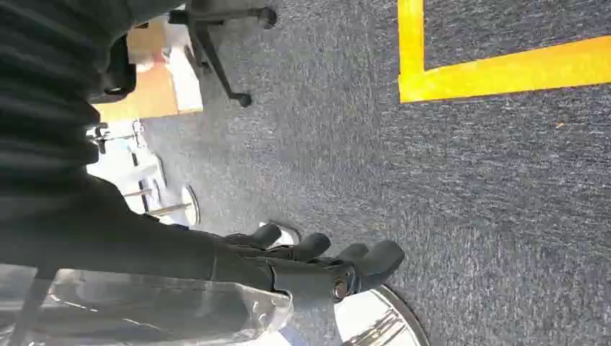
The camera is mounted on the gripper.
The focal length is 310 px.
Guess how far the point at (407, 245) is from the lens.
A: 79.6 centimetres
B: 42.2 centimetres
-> A: 79.6 centimetres
